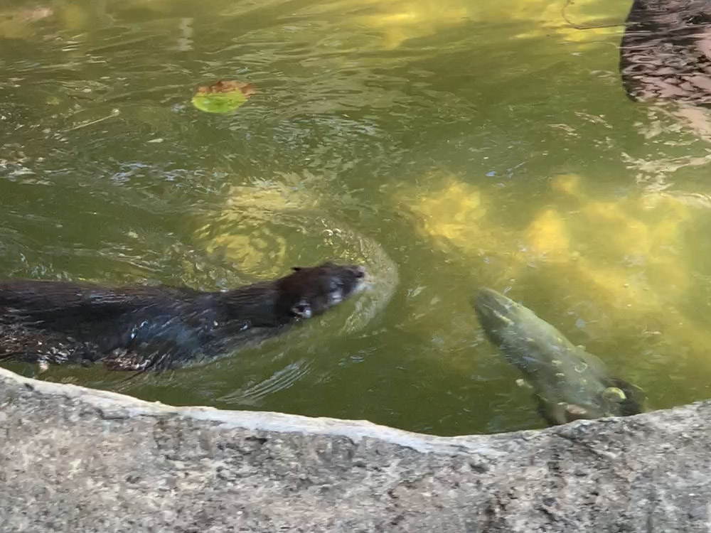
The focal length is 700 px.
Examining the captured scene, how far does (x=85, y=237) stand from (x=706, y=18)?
4.56 m

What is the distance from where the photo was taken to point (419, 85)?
15.5 ft

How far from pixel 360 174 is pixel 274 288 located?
39.6 inches

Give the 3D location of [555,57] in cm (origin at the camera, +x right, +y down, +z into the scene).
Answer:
(142, -149, 497)

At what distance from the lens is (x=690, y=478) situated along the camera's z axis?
175 centimetres

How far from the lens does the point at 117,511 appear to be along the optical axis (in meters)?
1.73

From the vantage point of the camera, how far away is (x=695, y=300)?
3.11 metres

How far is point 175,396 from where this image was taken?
276 centimetres

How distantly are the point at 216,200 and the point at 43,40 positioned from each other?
2633mm

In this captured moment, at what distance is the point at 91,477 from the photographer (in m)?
1.80

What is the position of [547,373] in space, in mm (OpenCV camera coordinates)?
(730, 408, 2660)

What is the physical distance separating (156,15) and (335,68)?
1883mm

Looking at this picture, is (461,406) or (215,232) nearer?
(461,406)

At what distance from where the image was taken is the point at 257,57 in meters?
5.09

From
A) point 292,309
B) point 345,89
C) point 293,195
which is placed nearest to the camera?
point 292,309

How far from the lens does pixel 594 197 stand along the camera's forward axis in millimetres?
3719

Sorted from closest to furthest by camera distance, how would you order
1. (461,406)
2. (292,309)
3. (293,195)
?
(461,406)
(292,309)
(293,195)

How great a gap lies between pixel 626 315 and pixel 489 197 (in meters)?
1.02

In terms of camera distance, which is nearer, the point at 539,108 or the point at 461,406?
the point at 461,406

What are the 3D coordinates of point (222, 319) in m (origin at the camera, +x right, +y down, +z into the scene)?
(-0.60, 0.24, 3.16)

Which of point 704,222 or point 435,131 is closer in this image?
point 704,222

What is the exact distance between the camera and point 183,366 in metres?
3.00

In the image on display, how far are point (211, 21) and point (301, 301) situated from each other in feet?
11.0
